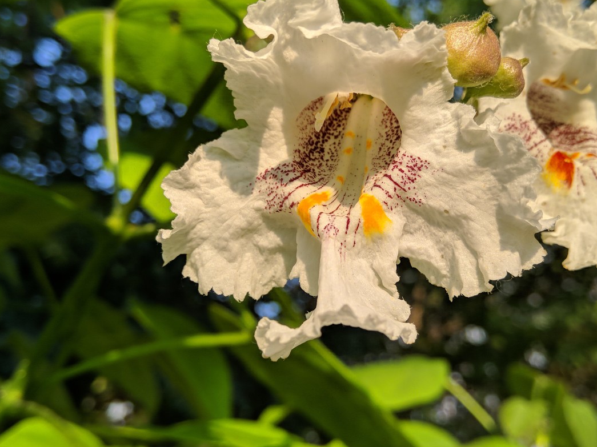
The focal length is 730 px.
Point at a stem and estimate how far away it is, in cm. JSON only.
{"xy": [154, 349], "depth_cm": 17.3}
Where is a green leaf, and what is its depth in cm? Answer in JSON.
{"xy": [165, 39], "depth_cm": 18.9}
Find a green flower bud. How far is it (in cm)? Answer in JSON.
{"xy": [472, 51], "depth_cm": 9.6}
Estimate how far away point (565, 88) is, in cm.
12.9
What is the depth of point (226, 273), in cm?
10.1
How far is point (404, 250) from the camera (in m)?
0.102
